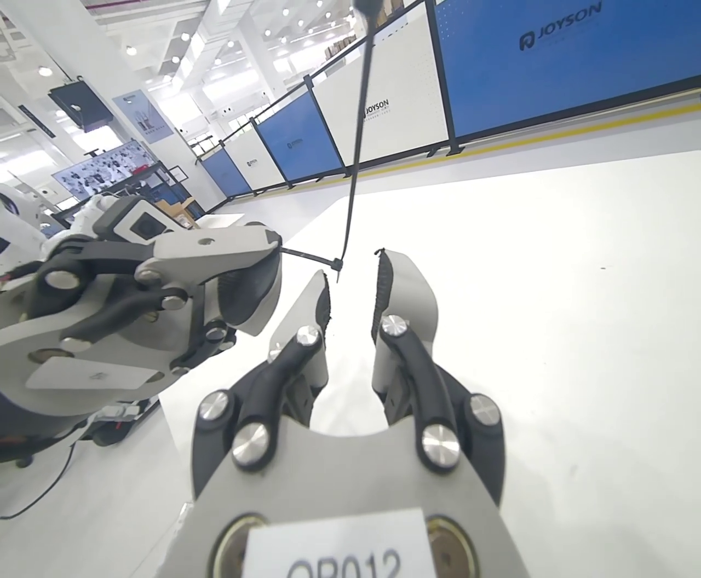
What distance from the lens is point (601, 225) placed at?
0.264m

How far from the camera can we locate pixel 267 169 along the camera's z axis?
394.7 centimetres

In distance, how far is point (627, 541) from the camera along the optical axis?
117 millimetres

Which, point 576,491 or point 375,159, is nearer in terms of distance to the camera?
point 576,491

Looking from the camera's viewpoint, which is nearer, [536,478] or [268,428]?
[268,428]

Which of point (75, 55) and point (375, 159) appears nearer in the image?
point (375, 159)

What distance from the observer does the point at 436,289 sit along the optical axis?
0.293 m

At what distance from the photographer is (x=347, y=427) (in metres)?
0.213

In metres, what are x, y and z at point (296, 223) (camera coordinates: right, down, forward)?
(-0.593, -0.553, 2.569)

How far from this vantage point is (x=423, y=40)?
1861mm

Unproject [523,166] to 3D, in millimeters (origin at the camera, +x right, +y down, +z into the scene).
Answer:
(1124, -730, 1641)

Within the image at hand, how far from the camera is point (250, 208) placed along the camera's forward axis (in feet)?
12.868

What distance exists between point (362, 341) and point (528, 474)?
0.551 ft

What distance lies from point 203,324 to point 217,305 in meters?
0.014

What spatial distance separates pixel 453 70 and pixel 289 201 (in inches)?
86.79

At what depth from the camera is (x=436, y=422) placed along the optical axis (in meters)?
0.061

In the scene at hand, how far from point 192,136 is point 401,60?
471.6cm

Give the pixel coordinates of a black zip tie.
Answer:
(357,126)
